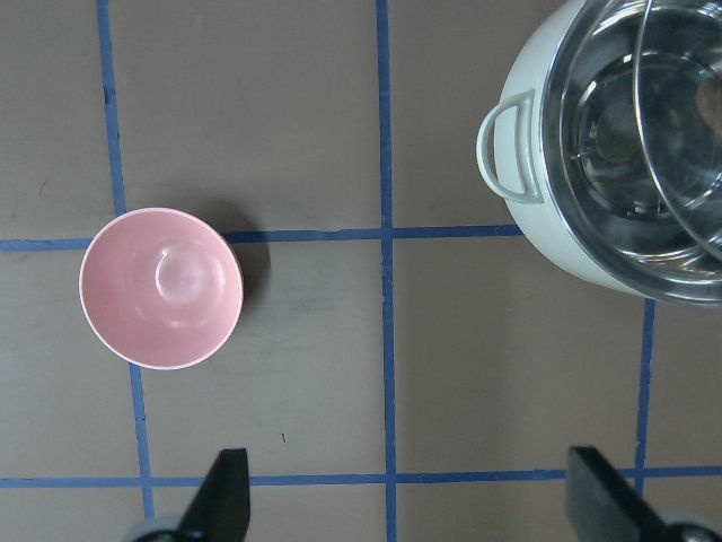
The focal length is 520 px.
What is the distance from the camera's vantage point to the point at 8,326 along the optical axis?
0.492 m

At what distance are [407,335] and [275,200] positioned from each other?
6.82 inches

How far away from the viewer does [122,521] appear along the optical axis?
52.1cm

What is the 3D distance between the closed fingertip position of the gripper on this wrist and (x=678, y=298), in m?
0.278

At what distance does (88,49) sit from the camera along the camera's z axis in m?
0.453

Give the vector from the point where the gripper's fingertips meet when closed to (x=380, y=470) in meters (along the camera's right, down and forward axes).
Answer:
(0.003, 0.136, 0.346)

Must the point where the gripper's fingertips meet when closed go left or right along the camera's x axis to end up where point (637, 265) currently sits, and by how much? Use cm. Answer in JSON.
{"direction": "right", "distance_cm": 17.2}

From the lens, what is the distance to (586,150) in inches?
16.31

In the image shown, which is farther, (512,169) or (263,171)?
(263,171)

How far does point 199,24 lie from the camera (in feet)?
1.470

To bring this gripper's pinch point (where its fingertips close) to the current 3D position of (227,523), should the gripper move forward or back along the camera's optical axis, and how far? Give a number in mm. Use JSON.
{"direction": "back", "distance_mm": 36}

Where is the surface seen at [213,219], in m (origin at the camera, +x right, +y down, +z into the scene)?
(-0.138, -0.046, 0.473)

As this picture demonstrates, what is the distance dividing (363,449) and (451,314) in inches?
6.19

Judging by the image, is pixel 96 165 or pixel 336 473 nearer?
pixel 96 165

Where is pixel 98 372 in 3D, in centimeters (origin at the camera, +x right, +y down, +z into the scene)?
(-25.5, 9.7, 49.7)

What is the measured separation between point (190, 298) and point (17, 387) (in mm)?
198

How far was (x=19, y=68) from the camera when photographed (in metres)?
0.456

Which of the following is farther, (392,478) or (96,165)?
(392,478)

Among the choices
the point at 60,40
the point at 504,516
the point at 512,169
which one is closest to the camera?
the point at 512,169

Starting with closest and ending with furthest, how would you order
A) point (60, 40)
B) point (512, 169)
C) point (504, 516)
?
point (512, 169) < point (60, 40) < point (504, 516)

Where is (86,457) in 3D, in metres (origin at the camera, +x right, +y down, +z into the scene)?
(-0.274, 0.184, 0.511)

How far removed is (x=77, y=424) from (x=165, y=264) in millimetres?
186

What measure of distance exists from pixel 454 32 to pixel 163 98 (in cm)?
25.9

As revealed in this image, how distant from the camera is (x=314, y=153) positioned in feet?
1.517

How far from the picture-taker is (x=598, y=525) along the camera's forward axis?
12.5cm

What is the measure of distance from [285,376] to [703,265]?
35.7cm

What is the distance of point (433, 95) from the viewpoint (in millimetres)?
453
